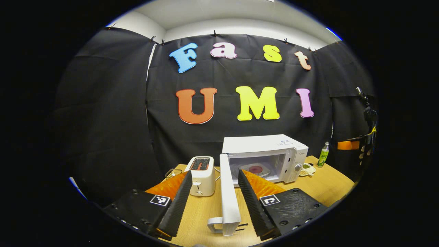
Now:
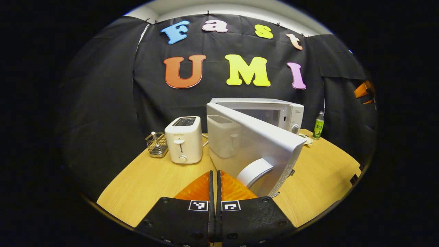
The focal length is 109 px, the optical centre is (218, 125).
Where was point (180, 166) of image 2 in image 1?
[196, 198]
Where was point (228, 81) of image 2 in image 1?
[239, 117]
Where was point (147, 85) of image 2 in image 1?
[161, 117]
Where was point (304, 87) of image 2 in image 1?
[312, 114]
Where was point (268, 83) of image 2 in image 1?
[277, 116]
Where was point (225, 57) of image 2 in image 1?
[236, 89]
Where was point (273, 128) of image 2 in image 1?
hidden
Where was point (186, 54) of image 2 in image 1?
[197, 86]
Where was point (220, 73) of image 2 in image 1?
[231, 108]
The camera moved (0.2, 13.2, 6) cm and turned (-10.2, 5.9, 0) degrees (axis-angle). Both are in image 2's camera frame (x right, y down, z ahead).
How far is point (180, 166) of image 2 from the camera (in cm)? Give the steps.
Same point in image 1: (196, 198)
Lens distortion: too large to triangulate
Estimated depth ≈ 35.7 cm
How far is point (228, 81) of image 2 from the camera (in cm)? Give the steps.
Same point in image 1: (239, 117)
Lens distortion: too large to triangulate
Estimated depth ≈ 69.5 cm
